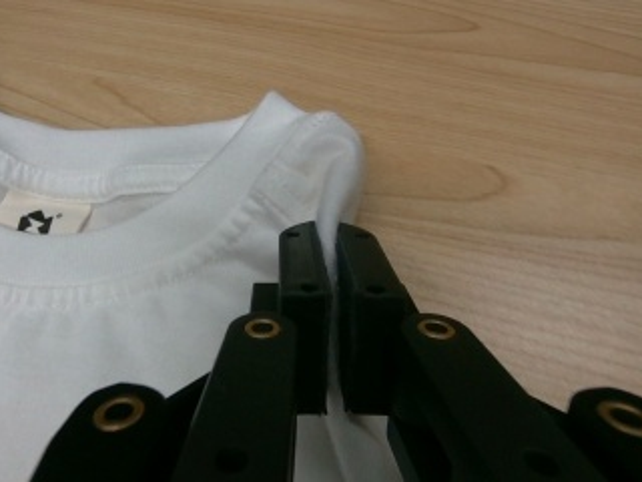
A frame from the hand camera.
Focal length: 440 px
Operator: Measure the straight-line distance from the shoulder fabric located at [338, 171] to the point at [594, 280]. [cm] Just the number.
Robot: 7.3
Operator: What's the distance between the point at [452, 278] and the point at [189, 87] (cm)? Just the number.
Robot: 10.5
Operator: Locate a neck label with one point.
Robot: [39, 217]
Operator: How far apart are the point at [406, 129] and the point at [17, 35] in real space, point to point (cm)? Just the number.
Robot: 15.3
